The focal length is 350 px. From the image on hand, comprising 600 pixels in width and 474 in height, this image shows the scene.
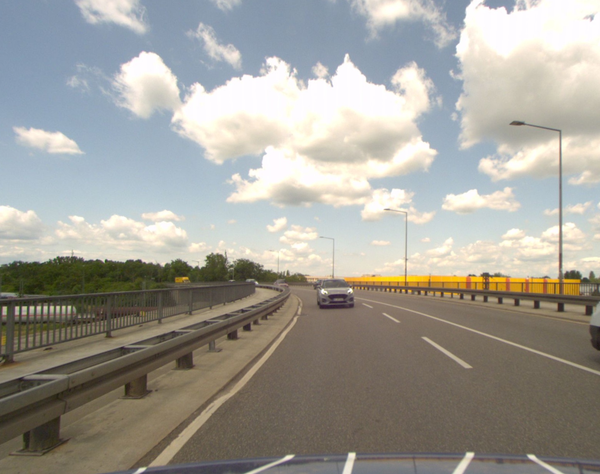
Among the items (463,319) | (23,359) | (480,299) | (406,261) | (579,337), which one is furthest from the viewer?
(406,261)

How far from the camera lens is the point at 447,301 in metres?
19.2

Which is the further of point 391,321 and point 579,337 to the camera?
point 391,321

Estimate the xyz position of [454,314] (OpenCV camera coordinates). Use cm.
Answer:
(631, 312, 1314)

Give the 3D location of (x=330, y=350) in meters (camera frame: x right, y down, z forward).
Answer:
(0.73, 2.62, 7.79)

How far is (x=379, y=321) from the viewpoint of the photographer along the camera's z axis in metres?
12.2

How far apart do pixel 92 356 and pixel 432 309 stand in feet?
44.0

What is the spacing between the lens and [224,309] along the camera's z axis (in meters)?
16.3

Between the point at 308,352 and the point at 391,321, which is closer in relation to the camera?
the point at 308,352

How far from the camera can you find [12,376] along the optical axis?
586 cm

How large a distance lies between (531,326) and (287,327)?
7.80m

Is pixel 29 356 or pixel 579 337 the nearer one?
pixel 29 356

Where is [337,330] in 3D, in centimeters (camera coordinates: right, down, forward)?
(124, 295, 1071)

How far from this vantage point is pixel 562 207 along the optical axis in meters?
15.4

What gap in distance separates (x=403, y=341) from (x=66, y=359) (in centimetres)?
702

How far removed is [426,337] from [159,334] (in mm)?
7091

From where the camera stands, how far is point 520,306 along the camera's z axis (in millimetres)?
14539

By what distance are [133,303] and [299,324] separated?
5.39 metres

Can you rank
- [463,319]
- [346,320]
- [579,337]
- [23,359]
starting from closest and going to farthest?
[23,359], [579,337], [463,319], [346,320]

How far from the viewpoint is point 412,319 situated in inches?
492

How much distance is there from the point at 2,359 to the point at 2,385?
1.92 m

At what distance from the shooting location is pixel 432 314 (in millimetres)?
13730

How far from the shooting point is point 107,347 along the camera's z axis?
7.95 m
